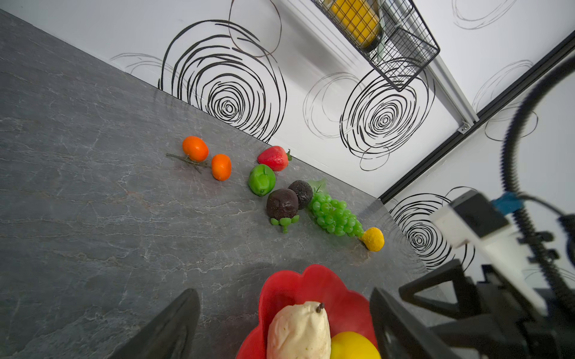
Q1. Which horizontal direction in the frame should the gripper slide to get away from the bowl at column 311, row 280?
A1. left

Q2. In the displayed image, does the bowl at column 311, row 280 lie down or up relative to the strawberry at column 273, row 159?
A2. down

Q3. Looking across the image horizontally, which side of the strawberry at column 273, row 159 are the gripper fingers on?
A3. right

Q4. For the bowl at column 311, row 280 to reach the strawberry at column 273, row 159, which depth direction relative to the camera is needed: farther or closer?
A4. farther

